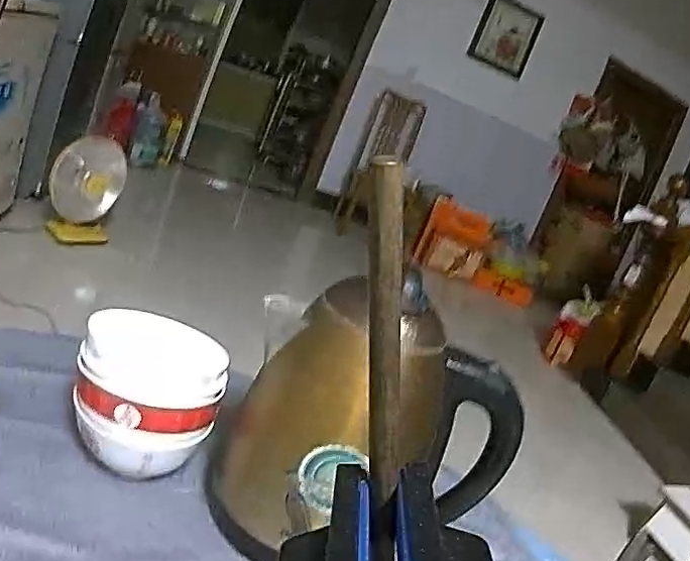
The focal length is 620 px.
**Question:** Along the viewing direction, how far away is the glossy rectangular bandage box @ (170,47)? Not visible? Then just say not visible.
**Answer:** not visible

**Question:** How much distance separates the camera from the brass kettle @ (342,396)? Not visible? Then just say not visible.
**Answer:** around 0.40 m

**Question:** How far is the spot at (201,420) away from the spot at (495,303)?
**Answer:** around 3.79 m

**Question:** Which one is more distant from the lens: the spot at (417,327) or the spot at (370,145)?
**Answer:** the spot at (370,145)

